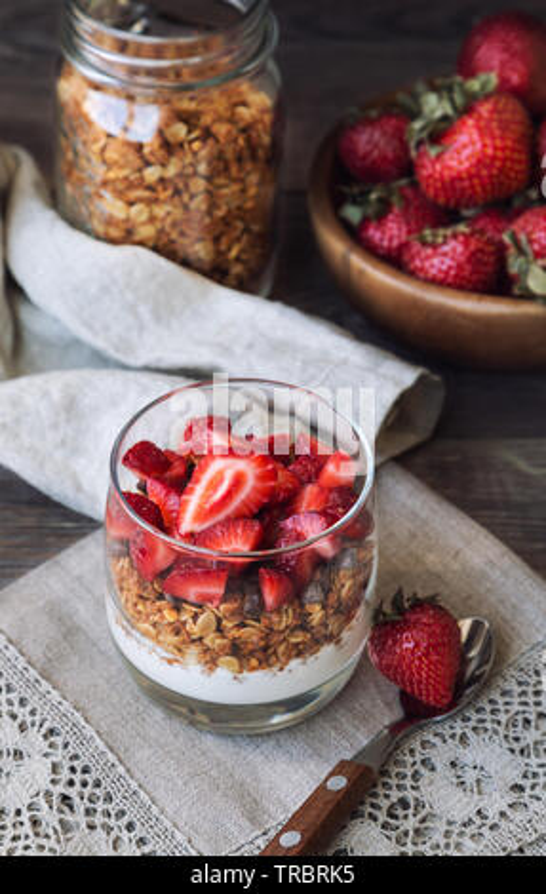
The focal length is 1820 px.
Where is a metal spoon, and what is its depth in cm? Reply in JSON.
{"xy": [377, 752], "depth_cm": 56.7}
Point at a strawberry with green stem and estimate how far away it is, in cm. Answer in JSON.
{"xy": [470, 143], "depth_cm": 69.4}
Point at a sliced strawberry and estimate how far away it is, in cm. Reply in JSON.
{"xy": [225, 491], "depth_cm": 54.4}
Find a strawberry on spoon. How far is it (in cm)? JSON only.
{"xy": [417, 649], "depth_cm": 57.2}
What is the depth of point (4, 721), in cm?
57.5
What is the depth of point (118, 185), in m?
0.676
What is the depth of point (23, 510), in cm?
66.2
